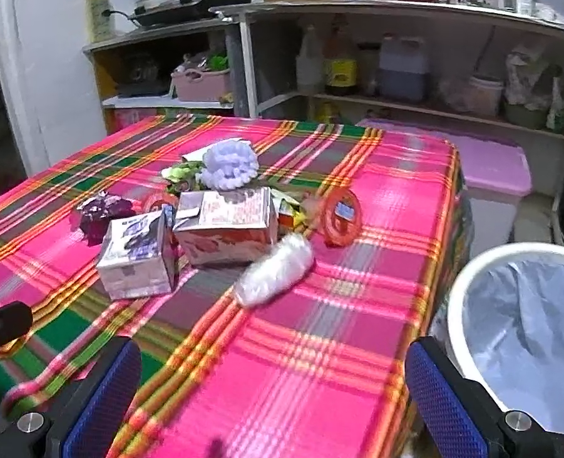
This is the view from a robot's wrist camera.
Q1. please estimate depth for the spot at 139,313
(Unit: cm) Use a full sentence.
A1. The camera sees the spot at 139,313 at a depth of 26.2cm.

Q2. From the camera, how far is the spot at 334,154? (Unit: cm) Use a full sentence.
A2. The camera is separated from the spot at 334,154 by 49.4cm.

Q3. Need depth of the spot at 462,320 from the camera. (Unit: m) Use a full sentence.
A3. In this image, the depth of the spot at 462,320 is roughly 0.270m.

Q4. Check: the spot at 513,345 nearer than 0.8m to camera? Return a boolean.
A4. true

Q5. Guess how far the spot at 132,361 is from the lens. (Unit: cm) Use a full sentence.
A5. Relative to the camera, the spot at 132,361 sits at a depth of 10.5cm.

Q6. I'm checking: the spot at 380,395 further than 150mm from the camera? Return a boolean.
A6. true

